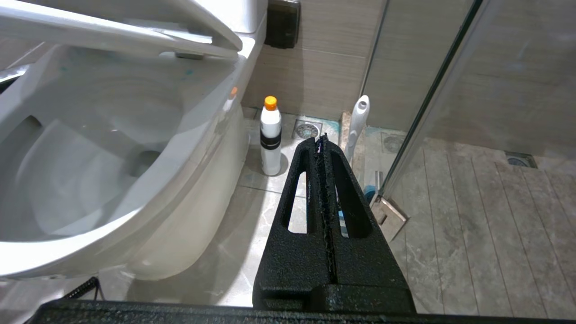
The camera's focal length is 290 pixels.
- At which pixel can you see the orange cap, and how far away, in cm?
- (271, 103), 69.0 centimeters
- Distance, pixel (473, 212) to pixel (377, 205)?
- around 47.8 centimeters
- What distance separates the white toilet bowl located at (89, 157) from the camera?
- around 58.9 centimeters
